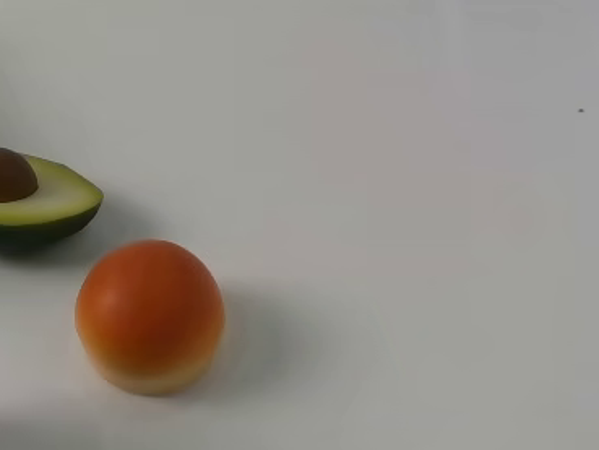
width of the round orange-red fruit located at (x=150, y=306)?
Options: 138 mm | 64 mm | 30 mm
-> 64 mm
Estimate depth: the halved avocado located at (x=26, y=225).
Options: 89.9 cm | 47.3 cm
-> 47.3 cm
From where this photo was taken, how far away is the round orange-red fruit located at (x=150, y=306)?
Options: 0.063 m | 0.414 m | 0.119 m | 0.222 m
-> 0.414 m
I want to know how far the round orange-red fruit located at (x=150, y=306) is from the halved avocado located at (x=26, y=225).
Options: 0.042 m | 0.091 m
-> 0.091 m
